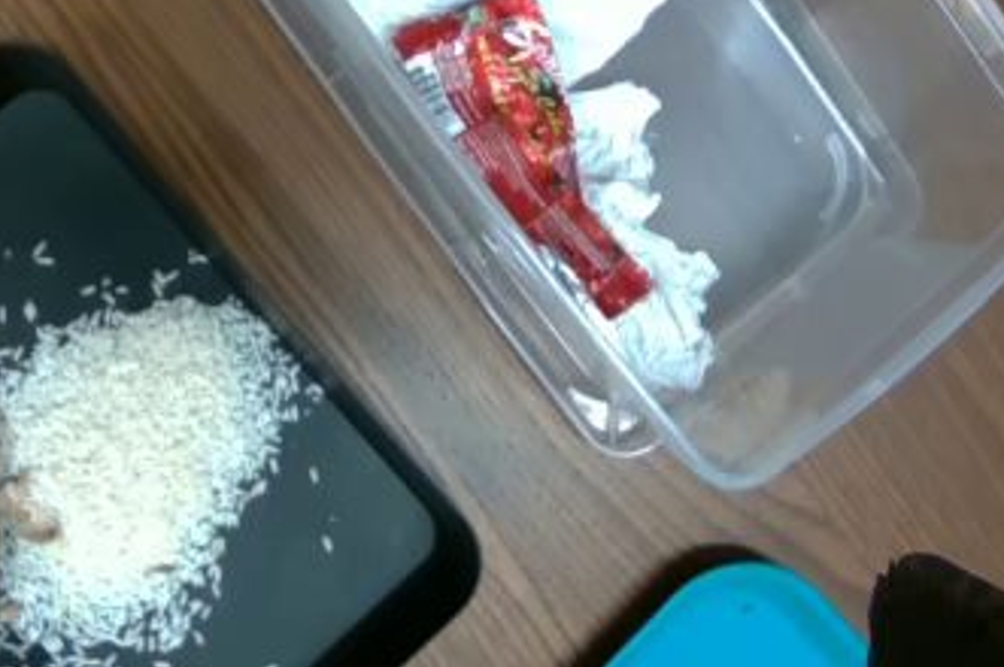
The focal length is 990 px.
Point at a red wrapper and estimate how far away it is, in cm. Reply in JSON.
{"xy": [529, 137], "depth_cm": 37.5}
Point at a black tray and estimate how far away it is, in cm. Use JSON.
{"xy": [380, 580], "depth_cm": 40.4}
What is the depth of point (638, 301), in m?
0.379
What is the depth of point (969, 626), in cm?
8.0
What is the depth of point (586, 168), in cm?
39.1
